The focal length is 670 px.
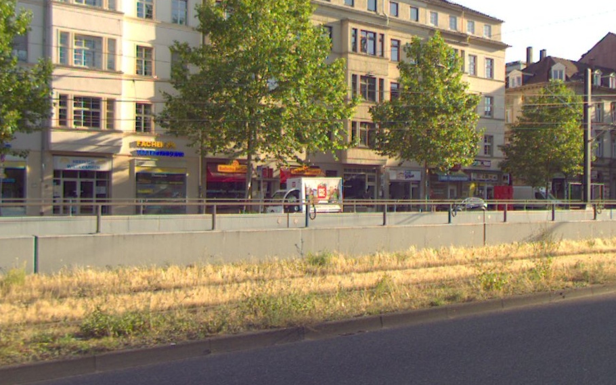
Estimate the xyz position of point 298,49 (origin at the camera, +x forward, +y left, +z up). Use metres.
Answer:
(35.18, 0.55, 7.29)

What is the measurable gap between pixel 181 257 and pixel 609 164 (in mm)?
75233

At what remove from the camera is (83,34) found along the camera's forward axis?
129 ft

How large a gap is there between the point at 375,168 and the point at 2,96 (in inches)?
1190

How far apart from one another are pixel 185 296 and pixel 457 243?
758cm

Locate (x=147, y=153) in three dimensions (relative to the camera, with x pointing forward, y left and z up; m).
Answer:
(41.20, 9.93, 2.34)

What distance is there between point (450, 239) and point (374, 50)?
1509 inches

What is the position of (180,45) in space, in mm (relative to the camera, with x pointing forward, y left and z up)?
(36443, 7005, 7741)

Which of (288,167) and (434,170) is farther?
(434,170)

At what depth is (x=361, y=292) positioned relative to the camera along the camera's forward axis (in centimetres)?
796

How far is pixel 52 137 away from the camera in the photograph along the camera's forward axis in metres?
37.3

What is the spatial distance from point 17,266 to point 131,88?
1317 inches

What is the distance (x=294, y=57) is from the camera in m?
36.1

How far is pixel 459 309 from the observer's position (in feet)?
25.0

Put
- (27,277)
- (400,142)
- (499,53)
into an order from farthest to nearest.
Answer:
(499,53) → (400,142) → (27,277)

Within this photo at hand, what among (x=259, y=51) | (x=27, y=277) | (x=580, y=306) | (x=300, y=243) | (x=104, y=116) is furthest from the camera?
(x=104, y=116)

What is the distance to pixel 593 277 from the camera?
9.54 metres

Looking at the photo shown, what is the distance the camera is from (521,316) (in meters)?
7.32

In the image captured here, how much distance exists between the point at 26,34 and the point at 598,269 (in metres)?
34.9

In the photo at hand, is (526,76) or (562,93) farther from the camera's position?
(526,76)

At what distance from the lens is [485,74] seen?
6046 centimetres

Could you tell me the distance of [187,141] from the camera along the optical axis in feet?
141

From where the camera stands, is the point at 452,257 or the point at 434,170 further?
the point at 434,170
